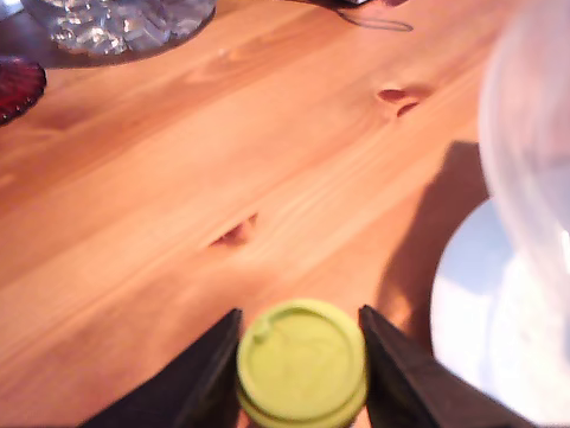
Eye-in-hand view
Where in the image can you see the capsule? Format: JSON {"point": [302, 369]}
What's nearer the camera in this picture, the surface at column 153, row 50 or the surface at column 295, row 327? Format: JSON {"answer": "surface at column 295, row 327"}
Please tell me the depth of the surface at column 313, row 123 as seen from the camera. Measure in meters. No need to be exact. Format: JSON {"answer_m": 0.32}
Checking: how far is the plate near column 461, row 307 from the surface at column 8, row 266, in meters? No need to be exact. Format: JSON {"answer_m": 0.21}
